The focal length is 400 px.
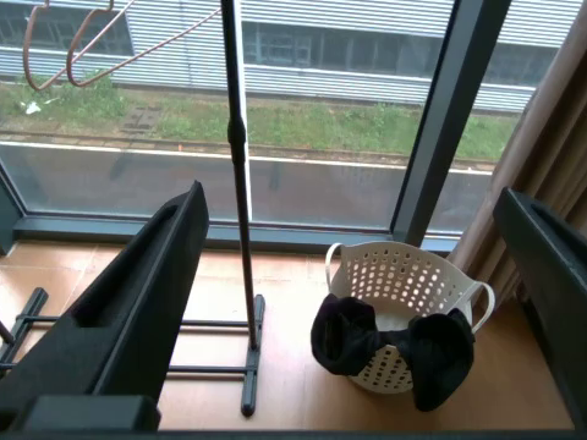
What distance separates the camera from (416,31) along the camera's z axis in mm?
1117

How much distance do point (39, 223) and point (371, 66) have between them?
139.1cm

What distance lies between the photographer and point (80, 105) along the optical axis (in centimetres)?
136.0

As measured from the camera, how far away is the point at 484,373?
1.242m

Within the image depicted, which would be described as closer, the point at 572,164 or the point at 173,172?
the point at 572,164

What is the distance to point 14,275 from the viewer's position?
1468mm

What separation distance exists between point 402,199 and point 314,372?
2.422ft

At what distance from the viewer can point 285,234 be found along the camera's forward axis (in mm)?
1611

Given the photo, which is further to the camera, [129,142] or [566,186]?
[129,142]

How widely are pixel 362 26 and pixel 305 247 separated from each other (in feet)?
2.741

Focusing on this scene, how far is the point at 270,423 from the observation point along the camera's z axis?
1119 millimetres

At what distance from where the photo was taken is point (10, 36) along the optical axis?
1.193 metres

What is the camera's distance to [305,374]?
122.6cm

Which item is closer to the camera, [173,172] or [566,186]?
[566,186]

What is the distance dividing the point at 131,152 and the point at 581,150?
4.739ft

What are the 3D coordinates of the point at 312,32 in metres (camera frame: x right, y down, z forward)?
(0.057, -0.548, 1.149)

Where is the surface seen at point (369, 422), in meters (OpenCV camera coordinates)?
(0.223, 0.589, 1.127)

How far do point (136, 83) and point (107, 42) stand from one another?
140 mm

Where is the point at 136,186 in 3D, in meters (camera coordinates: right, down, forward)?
(-0.620, -0.133, 1.615)

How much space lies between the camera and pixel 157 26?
1.168 m

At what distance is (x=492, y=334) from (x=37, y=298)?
1567 millimetres
